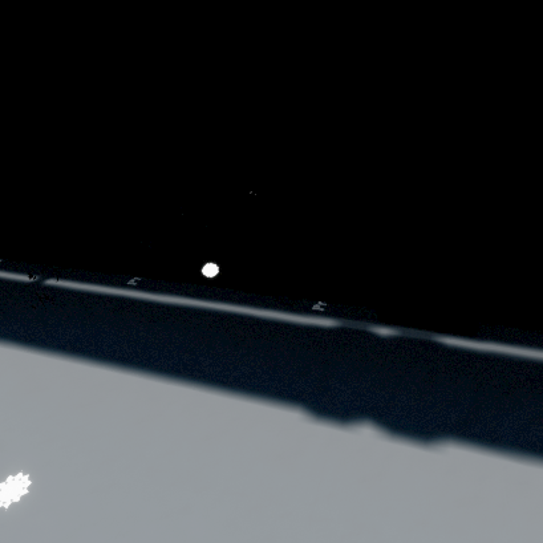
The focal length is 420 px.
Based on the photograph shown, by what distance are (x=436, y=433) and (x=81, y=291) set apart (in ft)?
14.9

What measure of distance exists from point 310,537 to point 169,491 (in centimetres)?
107

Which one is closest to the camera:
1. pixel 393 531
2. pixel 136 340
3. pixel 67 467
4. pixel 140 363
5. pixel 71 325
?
pixel 393 531

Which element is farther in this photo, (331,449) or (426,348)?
(426,348)

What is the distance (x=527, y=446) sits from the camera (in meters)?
3.31

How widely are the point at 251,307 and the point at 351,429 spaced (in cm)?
193

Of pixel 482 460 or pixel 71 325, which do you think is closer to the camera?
pixel 482 460

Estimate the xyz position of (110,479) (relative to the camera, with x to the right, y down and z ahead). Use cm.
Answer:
(-124, 160, 338)

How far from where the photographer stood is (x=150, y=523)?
3078 millimetres

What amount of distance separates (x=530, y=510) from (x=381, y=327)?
1.99m

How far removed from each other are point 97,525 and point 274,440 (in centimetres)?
138

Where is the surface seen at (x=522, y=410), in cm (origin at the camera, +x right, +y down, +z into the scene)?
(206, 114, 357)

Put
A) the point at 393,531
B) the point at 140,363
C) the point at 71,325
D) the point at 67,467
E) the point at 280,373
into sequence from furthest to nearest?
the point at 71,325, the point at 140,363, the point at 280,373, the point at 67,467, the point at 393,531

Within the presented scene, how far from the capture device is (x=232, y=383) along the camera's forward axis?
4.10m

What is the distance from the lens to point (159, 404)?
155 inches

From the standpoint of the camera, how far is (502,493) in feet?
10.00

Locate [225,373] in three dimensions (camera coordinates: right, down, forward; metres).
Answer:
(-0.45, 0.99, 4.21)

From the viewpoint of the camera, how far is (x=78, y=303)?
17.8 feet

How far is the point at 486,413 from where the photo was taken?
358 cm

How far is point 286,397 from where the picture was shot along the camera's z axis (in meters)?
3.90

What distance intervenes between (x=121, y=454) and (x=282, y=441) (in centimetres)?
131

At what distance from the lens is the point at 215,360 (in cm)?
436
